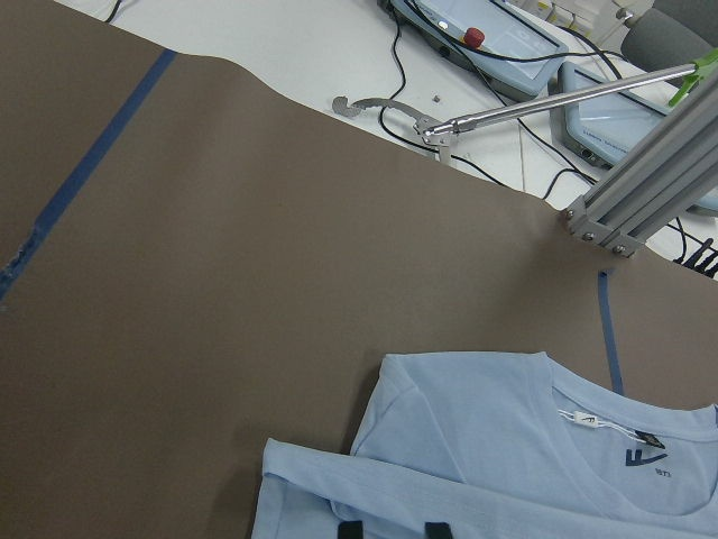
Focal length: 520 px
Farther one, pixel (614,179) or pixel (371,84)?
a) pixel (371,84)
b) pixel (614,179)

a

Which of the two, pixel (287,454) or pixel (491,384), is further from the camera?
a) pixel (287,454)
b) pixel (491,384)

b

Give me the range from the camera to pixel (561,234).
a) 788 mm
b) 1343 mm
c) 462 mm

c

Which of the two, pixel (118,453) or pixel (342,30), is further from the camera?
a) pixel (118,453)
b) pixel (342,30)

b

